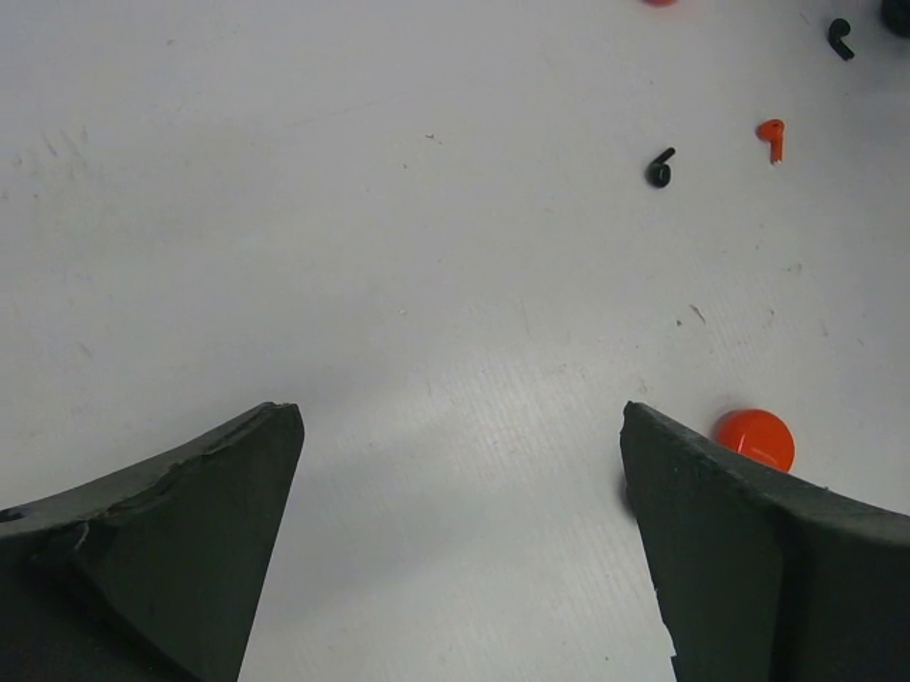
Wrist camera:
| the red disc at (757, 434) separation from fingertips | 11 inches |
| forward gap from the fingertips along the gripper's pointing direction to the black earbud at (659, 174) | 10 inches |
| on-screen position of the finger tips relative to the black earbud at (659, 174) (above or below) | below |
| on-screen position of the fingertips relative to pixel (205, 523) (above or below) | above |
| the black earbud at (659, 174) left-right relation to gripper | right |
